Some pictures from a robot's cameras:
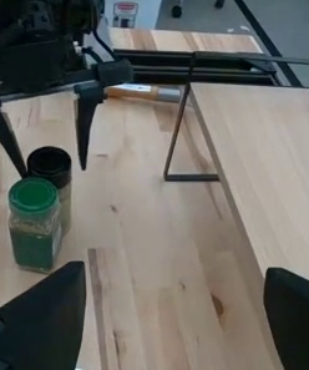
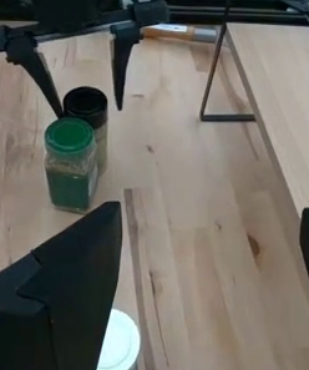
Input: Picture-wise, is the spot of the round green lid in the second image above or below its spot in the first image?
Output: Above.
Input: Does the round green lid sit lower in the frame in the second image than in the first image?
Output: No.
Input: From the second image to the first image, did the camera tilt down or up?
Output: Up.
